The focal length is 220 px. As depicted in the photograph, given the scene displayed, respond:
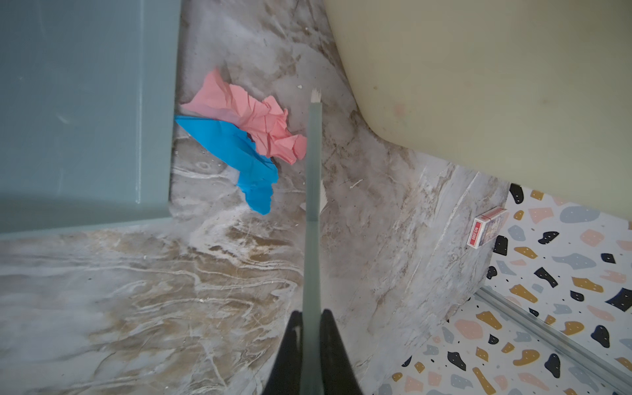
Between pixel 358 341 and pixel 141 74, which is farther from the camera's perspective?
pixel 358 341

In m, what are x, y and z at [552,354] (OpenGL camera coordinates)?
(0.568, -0.349, -0.520)

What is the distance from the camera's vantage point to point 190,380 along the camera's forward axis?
0.716ft

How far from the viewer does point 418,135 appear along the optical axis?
158mm

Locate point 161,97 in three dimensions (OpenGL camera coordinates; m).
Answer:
(-0.090, 0.056, -0.134)

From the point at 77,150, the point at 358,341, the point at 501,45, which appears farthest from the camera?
the point at 358,341

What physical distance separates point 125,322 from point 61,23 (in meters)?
0.18

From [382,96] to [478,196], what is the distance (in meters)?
0.36

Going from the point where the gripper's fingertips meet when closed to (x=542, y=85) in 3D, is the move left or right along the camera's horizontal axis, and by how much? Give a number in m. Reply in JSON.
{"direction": "right", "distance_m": 0.086}

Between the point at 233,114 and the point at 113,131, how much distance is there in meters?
0.07

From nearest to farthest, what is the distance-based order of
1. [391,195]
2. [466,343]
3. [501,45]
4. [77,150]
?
1. [501,45]
2. [77,150]
3. [391,195]
4. [466,343]

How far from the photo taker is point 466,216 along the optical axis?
0.41m

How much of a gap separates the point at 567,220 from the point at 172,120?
0.67m

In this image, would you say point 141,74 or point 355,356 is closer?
point 141,74

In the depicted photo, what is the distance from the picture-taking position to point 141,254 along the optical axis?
0.16 m

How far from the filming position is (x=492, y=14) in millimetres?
80

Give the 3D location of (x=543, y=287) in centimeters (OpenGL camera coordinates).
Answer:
(54.7, -20.2, -52.0)

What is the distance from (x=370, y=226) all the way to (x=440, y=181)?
0.442 ft

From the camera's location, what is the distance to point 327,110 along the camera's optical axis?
0.630 ft

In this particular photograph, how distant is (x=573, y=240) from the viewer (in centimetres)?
44.1

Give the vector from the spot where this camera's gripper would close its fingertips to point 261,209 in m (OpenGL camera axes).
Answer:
(-0.042, 0.040, -0.096)

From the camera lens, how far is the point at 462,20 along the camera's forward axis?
89 millimetres

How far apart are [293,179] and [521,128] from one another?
0.15 metres

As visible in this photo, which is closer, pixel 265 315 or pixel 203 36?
pixel 203 36

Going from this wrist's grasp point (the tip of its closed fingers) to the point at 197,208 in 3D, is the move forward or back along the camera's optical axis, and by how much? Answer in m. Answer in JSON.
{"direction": "forward", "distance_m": 0.072}

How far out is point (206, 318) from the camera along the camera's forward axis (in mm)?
203

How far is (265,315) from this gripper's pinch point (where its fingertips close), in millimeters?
167
